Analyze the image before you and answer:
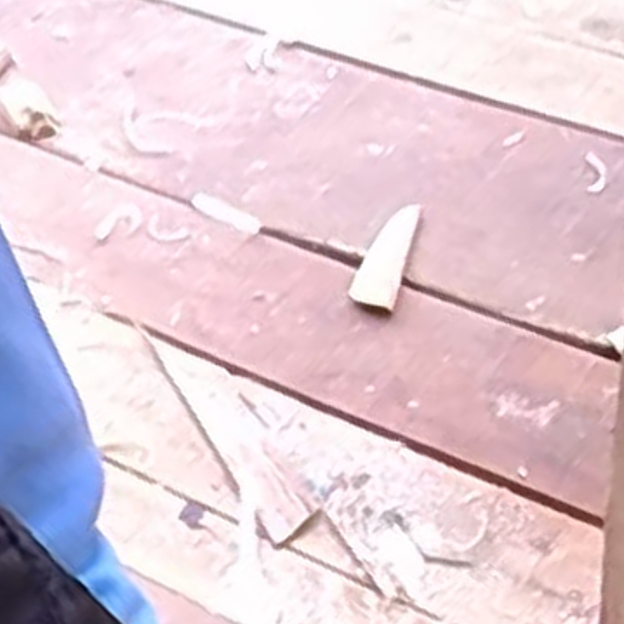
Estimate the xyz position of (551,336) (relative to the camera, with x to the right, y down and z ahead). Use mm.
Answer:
(145, 14, 746)

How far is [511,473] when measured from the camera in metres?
0.673

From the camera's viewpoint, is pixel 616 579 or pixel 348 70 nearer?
pixel 616 579

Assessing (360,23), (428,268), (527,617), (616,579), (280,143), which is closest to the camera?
(616,579)

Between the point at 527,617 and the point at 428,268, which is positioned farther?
the point at 428,268

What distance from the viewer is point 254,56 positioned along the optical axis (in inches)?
40.23

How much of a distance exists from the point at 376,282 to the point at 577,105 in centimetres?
22.7

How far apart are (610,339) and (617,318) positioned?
1.6cm

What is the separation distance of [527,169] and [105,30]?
39.9 centimetres

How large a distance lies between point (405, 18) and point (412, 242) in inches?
11.12

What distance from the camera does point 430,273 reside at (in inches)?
32.30

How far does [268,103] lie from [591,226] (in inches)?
11.16

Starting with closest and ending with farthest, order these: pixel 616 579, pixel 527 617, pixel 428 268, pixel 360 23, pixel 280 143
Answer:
pixel 616 579, pixel 527 617, pixel 428 268, pixel 280 143, pixel 360 23

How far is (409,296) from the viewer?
2.571 feet

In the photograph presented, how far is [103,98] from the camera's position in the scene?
3.292 feet

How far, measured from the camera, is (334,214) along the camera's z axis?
85.0cm

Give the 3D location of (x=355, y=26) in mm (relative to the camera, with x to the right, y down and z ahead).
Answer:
(38, -237, 1072)

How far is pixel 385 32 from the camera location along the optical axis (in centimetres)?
104.8

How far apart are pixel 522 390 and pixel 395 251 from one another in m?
0.148

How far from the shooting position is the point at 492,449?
68.7 centimetres

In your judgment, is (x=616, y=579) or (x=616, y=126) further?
(x=616, y=126)

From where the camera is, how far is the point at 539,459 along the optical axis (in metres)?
0.678

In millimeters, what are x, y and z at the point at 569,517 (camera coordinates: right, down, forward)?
(137, 109, 646)
